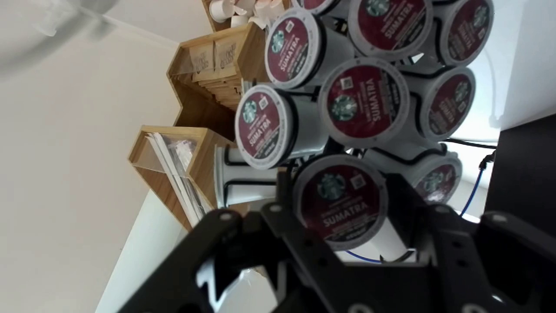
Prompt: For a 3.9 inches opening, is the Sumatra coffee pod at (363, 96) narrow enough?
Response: Yes.

